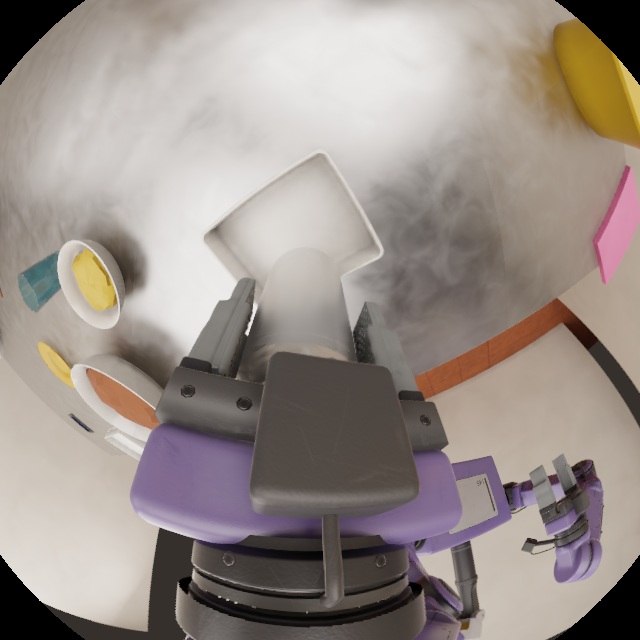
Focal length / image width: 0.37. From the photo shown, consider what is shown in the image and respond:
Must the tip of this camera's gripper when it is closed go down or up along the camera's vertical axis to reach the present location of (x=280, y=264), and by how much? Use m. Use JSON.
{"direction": "up", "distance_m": 0.038}

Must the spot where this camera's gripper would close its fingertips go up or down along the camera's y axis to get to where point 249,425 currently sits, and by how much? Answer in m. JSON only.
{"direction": "down", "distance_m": 0.037}

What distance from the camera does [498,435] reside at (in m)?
1.38

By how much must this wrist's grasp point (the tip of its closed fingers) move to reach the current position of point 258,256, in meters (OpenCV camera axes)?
(-0.068, -0.070, 0.124)

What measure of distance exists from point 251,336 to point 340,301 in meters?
0.07

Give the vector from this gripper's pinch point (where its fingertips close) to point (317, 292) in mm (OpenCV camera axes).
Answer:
(7, -9, -9)

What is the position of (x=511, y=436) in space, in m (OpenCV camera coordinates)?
(1.509, 0.918, 1.299)

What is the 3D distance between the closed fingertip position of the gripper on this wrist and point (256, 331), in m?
0.04

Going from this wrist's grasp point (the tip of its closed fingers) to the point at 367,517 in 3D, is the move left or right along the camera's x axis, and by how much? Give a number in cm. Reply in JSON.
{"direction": "right", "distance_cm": 2.0}

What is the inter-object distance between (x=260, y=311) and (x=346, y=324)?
0.05 meters

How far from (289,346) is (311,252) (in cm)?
12.1

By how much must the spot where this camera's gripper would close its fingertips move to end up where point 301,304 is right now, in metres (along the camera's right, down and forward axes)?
(-0.002, 0.000, -0.024)

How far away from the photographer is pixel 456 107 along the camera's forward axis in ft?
0.55

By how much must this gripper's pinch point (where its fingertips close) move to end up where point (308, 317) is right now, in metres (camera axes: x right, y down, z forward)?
(0.002, 0.007, -0.033)

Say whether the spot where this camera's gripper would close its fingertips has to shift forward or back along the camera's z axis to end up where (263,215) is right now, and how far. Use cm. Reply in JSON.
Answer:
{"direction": "forward", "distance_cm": 9.4}

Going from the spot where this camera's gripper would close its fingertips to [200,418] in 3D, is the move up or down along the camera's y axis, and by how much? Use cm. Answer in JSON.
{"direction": "down", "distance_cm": 3.5}

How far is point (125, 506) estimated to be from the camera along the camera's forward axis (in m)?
1.14

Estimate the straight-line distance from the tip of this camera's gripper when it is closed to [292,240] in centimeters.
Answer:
14.5

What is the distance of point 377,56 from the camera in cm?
13.9

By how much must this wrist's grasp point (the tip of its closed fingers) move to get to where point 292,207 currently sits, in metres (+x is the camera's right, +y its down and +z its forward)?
(-0.023, -0.118, 0.090)
